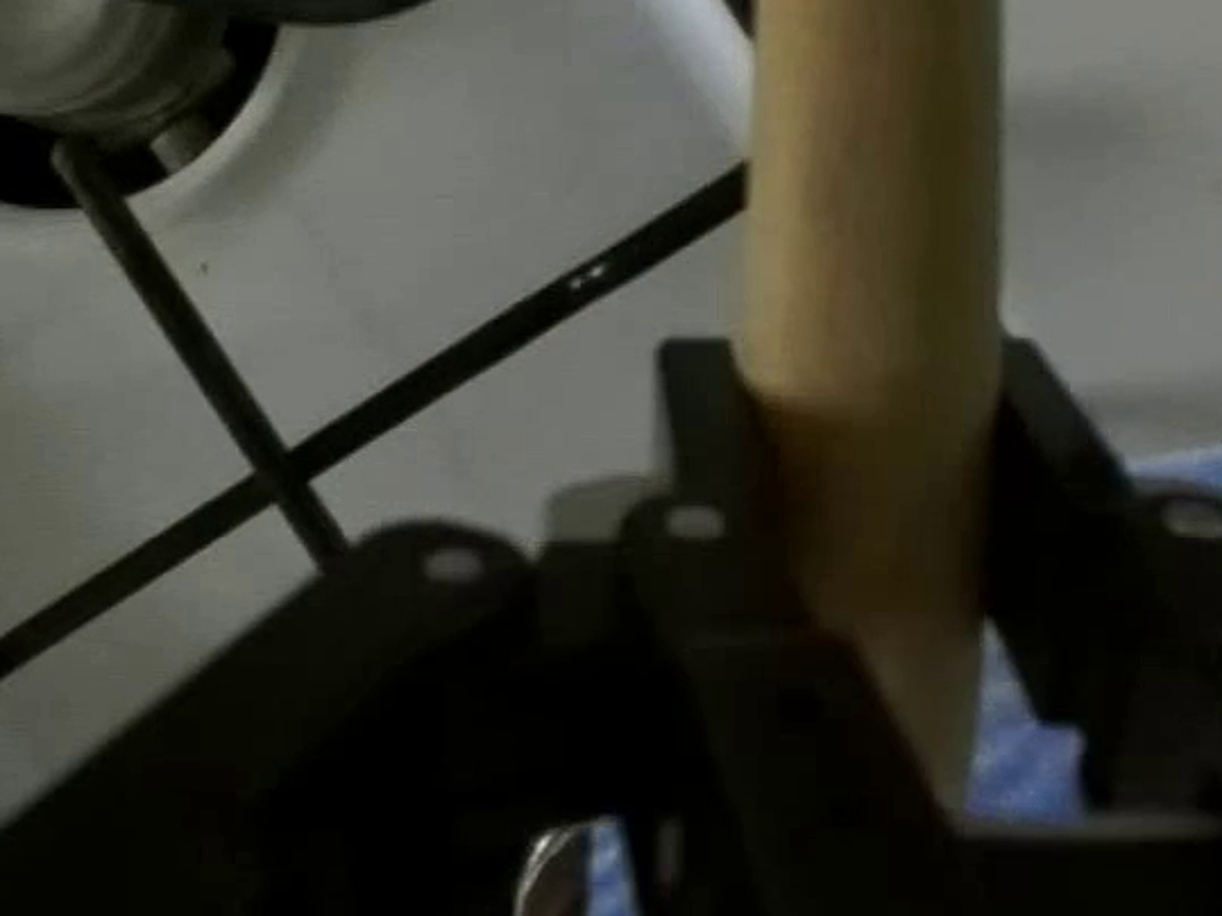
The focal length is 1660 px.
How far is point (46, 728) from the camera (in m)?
0.35
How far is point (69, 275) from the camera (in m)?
0.34
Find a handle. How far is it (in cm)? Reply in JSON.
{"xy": [873, 137], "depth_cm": 14.7}
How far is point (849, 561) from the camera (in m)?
0.15
